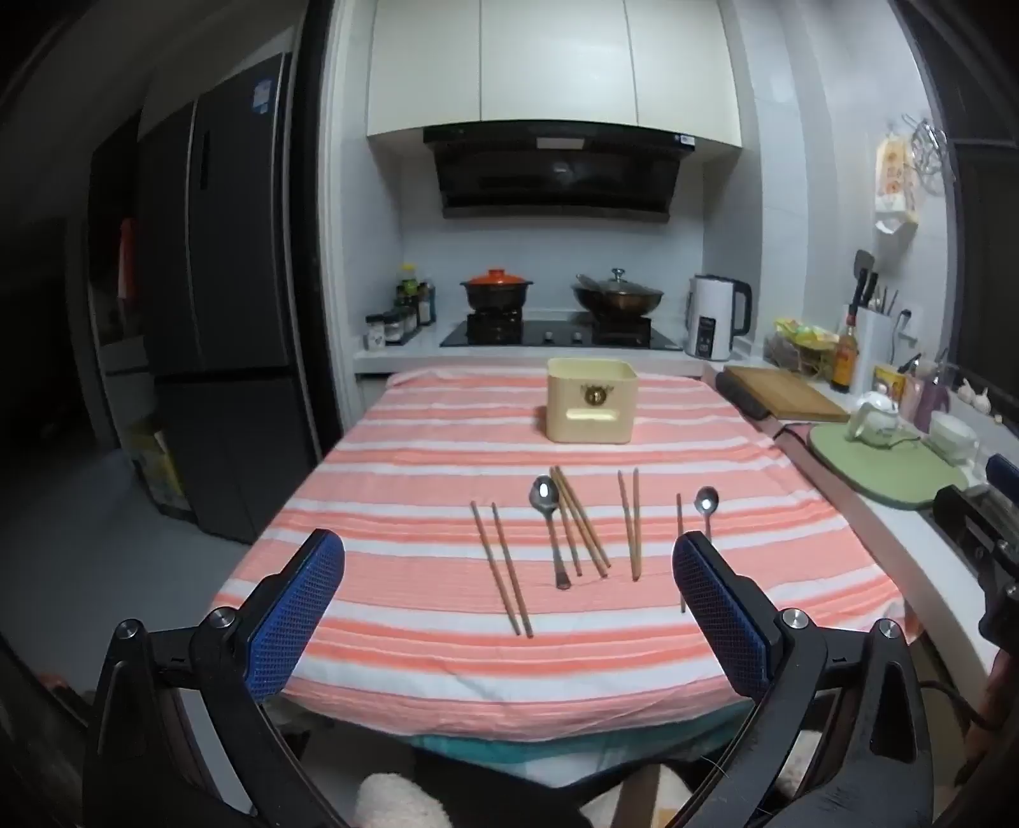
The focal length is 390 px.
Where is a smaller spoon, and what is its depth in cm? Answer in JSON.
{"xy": [705, 501], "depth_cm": 50.7}
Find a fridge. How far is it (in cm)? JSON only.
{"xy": [217, 283], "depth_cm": 96.9}
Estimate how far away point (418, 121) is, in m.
0.975
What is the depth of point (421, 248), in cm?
150.7
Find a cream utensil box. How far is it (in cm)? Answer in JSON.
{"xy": [592, 395], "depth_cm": 67.5}
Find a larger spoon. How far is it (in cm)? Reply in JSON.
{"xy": [542, 499], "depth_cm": 53.9}
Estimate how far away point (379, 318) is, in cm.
112.2
